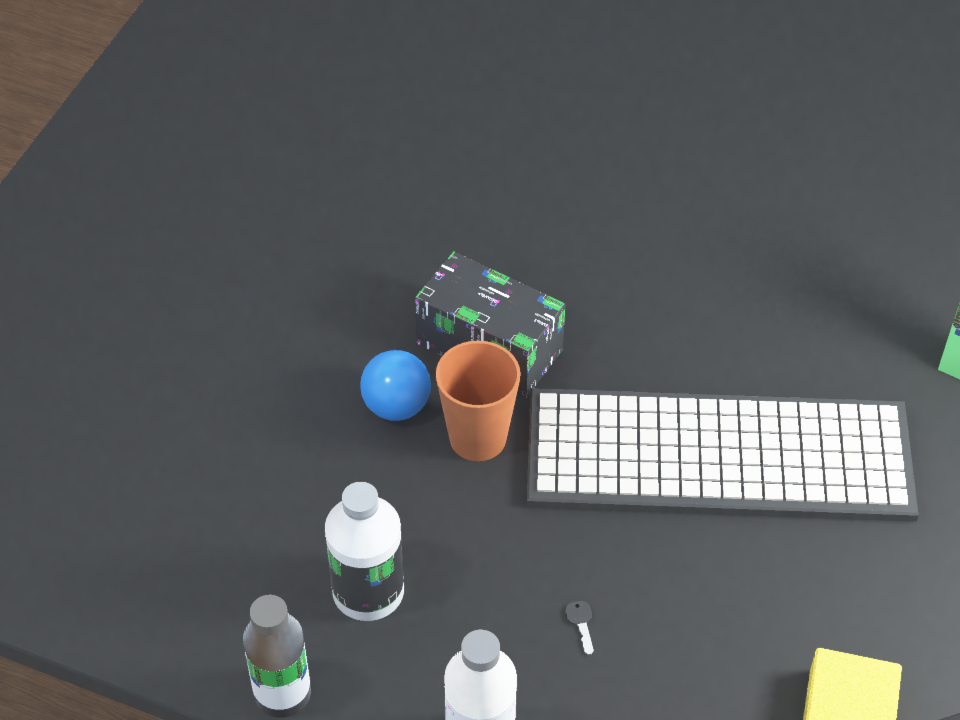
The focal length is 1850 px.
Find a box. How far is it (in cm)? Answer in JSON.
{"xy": [490, 316], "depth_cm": 175.7}
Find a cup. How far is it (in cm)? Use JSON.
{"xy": [478, 384], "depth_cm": 174.0}
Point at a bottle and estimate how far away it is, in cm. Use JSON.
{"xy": [365, 554], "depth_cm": 155.4}
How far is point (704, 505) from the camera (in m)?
1.697
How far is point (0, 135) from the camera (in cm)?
329.5
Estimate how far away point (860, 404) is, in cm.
176.7
